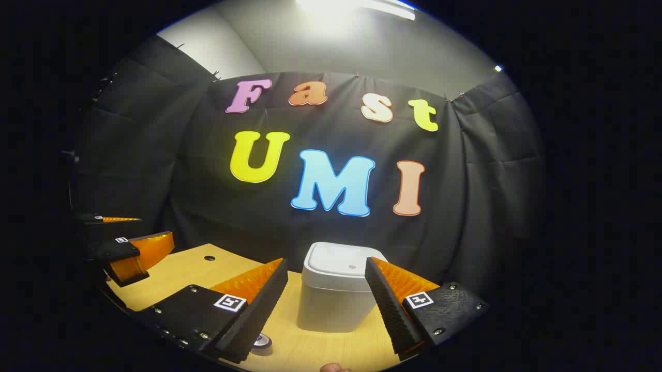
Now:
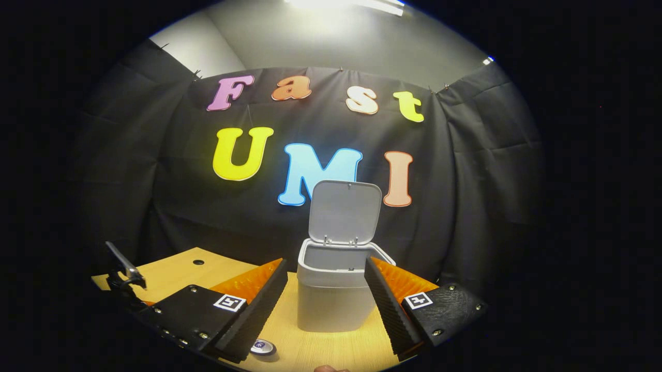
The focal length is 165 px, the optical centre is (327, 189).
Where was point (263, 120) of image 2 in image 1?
[280, 125]
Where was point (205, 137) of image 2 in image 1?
[223, 138]
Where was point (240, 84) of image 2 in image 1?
[258, 88]
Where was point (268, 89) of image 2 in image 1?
[285, 94]
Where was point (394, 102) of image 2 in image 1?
[409, 110]
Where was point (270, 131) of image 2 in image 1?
[286, 136]
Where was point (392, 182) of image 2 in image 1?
[403, 191]
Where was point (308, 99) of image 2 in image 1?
[324, 105]
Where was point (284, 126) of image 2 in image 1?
[300, 132]
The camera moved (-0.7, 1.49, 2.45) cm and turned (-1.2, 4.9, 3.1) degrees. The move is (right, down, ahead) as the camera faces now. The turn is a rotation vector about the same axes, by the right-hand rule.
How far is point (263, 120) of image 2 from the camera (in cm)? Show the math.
In image 1: (280, 125)
Lens distortion: too large to triangulate
Estimated depth ≈ 70.8 cm
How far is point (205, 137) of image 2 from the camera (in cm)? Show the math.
In image 1: (223, 138)
Lens distortion: too large to triangulate
Estimated depth ≈ 65.0 cm
